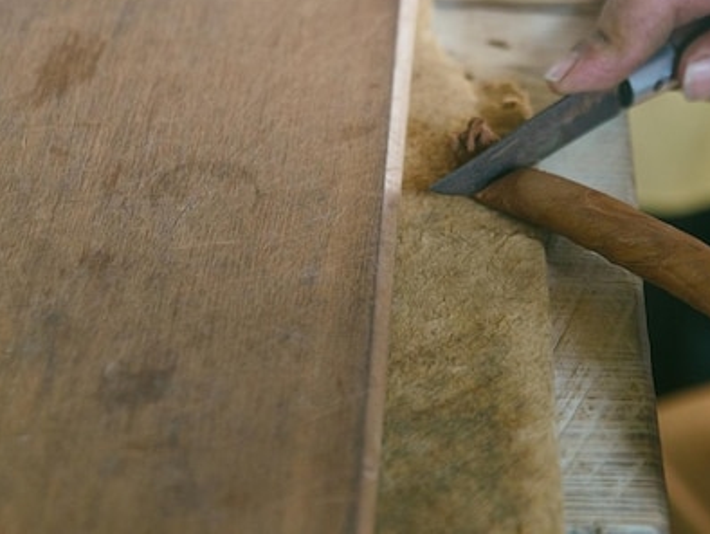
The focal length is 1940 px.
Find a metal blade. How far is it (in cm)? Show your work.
Position in the image: (534, 141)
Edges: (436, 192), (618, 94)
Span in pixels = sqrt((618 - 436)**2 + (192 - 94)**2) = 207 px
Physical span ~ 6.8 cm
Distance = focal length * physical span / span in pixels = 1940 * 6.8 / 207 = 63.7 cm
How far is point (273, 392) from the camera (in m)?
0.539
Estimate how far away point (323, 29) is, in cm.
64.7
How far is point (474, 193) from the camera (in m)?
0.630
